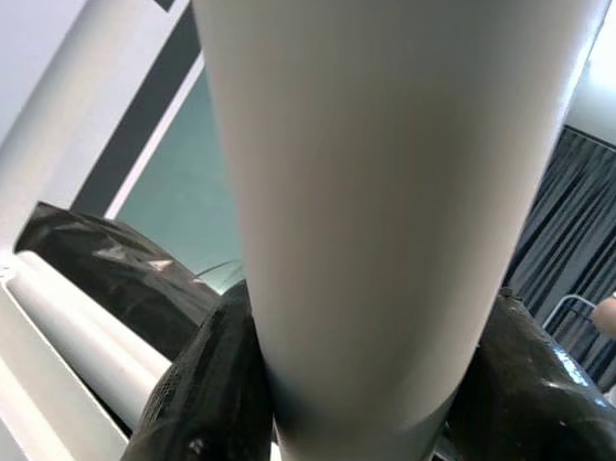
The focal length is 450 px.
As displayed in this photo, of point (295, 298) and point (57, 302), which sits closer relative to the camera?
point (295, 298)

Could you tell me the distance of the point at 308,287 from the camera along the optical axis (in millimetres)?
53

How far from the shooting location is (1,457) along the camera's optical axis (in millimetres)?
201

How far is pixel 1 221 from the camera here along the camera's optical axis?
292mm

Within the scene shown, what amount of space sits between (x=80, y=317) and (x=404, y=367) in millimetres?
302

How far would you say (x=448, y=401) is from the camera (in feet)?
0.22

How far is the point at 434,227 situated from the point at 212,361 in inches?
1.42

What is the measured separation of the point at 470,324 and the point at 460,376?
0.01m

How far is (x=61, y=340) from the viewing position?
279mm

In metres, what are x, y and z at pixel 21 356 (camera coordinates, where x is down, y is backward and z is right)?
(0.074, -0.260, -0.168)

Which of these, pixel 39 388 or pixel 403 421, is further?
pixel 39 388

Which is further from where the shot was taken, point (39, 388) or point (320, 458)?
point (39, 388)

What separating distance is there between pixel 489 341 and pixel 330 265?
2.8 cm

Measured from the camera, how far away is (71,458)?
21.9cm

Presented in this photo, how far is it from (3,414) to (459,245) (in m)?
0.26

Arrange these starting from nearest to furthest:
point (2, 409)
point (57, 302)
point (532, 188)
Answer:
point (532, 188)
point (2, 409)
point (57, 302)

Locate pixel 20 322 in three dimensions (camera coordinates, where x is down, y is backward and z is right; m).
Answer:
(0.057, -0.274, -0.178)

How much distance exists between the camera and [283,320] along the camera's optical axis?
5.7 cm

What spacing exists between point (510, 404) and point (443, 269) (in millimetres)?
21

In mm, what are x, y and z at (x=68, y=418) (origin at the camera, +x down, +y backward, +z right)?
(100, -235, -127)

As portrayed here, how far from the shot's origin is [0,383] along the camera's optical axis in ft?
0.79

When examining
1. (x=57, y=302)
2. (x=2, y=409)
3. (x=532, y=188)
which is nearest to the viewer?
(x=532, y=188)

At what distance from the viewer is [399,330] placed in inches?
2.09
